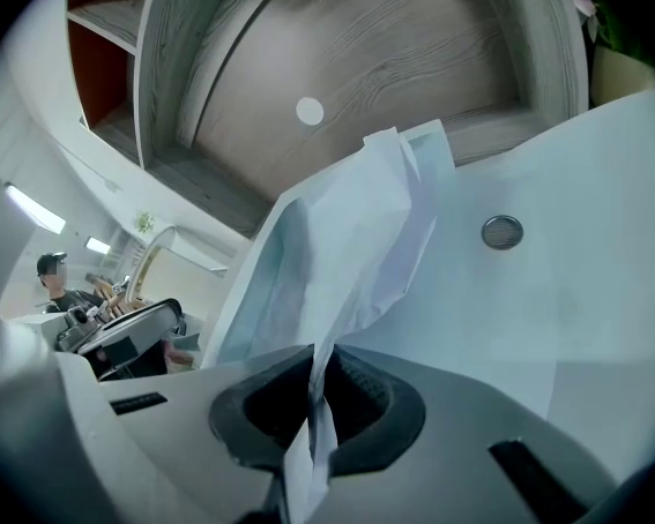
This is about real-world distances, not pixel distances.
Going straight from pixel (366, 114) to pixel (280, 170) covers 23.0cm.
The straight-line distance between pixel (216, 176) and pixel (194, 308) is 91.5cm.
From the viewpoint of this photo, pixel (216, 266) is 175.8cm away.
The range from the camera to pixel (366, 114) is 21.8cm.
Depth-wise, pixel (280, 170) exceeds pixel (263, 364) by 29.4cm.
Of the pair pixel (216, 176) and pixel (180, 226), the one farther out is pixel (180, 226).
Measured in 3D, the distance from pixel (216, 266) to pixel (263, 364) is 206.8cm.
